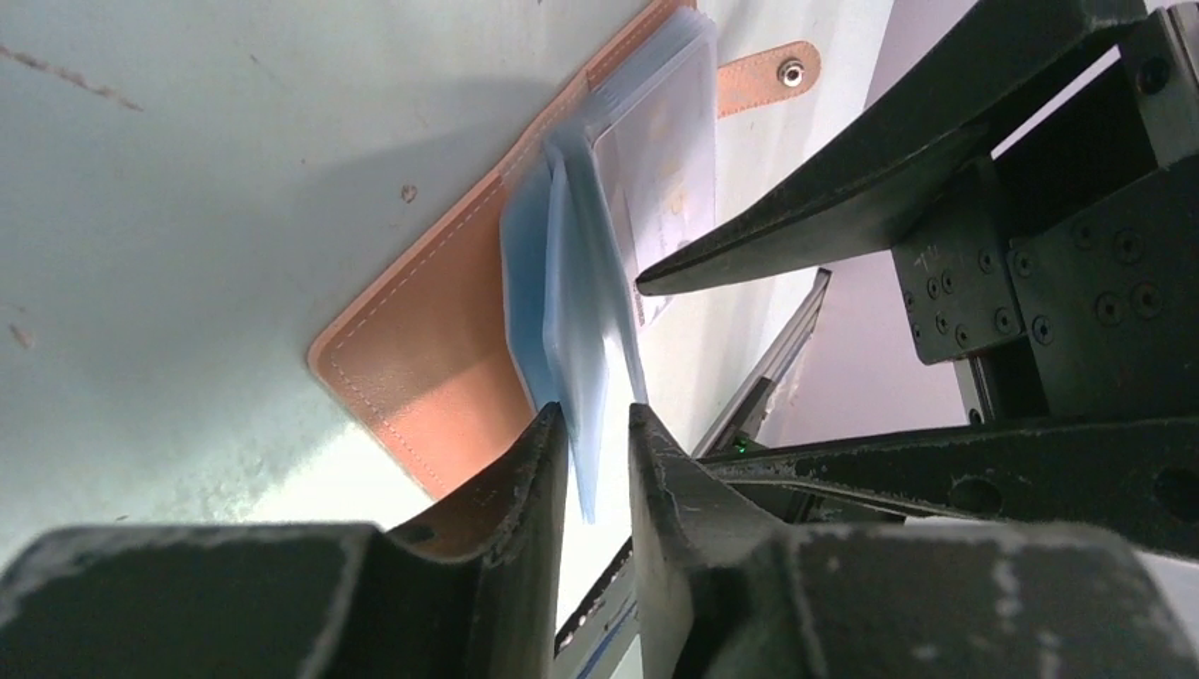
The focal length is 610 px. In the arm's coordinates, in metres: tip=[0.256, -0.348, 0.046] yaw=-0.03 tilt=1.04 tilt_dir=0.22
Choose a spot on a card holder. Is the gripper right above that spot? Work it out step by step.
Card holder: at (410, 360)
Spot straight below the gripper: (520, 381)
Offset right in the picture ≈ -0.022 m
Offset up in the picture ≈ 0.017 m
Picture right, in the arm's axes = (cos(yaw), sin(yaw)) = (cos(-0.03), sin(-0.03)) = (1.000, -0.030)
Picture up, in the arm's axes = (-sin(yaw), cos(yaw)) = (0.030, 1.000)
Move = offset right × picture right + offset up × picture up = -0.022 × (1.000, -0.030) + 0.017 × (0.030, 1.000) = (-0.021, 0.018) m
Goal = tip + move = (0.256, -0.348) + (-0.021, 0.018) = (0.235, -0.330) m
Length of the move = √((-0.021)² + 0.018²) = 0.028 m
Lined up (within 0.02 m)? 0.028 ≥ 0.02, so no
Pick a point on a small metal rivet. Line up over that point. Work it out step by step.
Small metal rivet: at (792, 70)
Spot straight below the gripper: (520, 381)
Offset right in the picture ≈ 0.158 m
Offset up in the picture ≈ 0.046 m
Picture right, in the arm's axes = (cos(yaw), sin(yaw)) = (cos(-0.03), sin(-0.03)) = (1.000, -0.030)
Picture up, in the arm's axes = (-sin(yaw), cos(yaw)) = (0.030, 1.000)
Move = offset right × picture right + offset up × picture up = 0.158 × (1.000, -0.030) + 0.046 × (0.030, 1.000) = (0.159, 0.041) m
Goal = tip + move = (0.256, -0.348) + (0.159, 0.041) = (0.415, -0.307) m
Length of the move = √(0.159² + 0.041²) = 0.164 m
Lined up before moving (within 0.02 m)? 0.164 ≥ 0.02, so no
